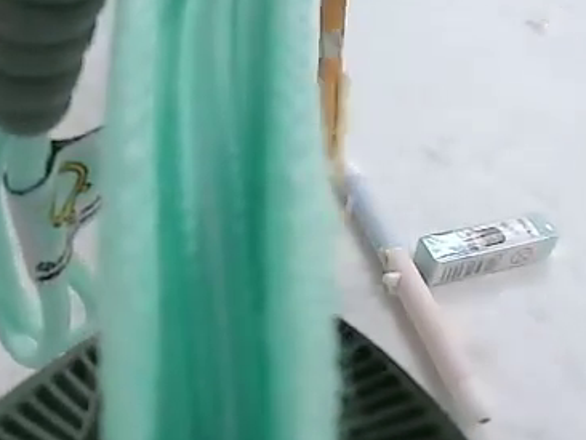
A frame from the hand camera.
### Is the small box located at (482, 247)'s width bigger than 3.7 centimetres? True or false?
False.

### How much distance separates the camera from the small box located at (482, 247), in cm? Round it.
31 centimetres.

